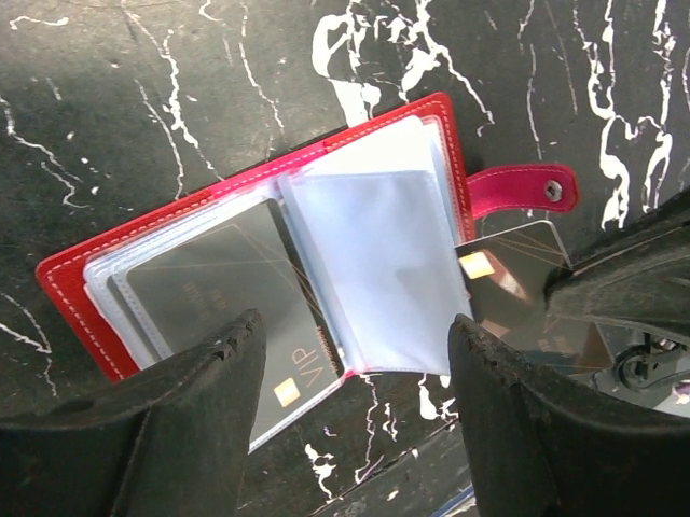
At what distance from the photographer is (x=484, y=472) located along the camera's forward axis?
0.340ft

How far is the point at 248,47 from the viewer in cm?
15.2

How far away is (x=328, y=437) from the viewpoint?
0.224 m

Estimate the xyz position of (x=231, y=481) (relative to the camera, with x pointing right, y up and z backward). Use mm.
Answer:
(-27, -53, -111)

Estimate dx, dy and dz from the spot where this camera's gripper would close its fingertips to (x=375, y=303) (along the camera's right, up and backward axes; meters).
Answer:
(0.009, 0.002, -0.029)

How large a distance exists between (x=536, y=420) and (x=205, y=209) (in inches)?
4.73

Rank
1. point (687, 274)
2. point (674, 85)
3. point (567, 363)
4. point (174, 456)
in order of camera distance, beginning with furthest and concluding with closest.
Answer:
point (674, 85) > point (567, 363) > point (687, 274) > point (174, 456)

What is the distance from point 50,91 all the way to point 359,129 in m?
0.098

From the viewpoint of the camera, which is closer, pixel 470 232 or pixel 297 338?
pixel 297 338

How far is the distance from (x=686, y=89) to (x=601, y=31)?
8.9 centimetres

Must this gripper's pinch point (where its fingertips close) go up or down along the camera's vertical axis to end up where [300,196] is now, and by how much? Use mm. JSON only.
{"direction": "up", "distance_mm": 41}

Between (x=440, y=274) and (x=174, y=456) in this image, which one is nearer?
(x=174, y=456)

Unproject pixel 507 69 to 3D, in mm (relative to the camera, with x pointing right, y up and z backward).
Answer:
(71, 83, -201)

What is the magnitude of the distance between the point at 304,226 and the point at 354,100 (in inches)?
2.01

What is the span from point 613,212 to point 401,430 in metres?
0.178

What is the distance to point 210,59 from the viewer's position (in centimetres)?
14.9

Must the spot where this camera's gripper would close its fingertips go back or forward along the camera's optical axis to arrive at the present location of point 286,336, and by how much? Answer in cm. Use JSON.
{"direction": "forward", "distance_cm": 2.9}

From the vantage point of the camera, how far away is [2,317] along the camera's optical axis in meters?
0.146

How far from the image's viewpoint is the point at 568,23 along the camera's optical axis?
8.19 inches

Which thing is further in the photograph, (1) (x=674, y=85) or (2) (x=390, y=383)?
(1) (x=674, y=85)

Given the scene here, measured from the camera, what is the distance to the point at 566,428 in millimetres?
62

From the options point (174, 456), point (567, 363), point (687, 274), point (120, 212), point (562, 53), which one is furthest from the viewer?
point (562, 53)

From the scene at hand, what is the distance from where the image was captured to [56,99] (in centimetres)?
13.4

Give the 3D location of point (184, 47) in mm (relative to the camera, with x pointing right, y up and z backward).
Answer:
(-49, 65, -144)

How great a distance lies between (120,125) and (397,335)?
0.394ft

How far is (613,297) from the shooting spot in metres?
0.142

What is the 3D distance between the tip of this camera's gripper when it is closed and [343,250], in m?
0.032
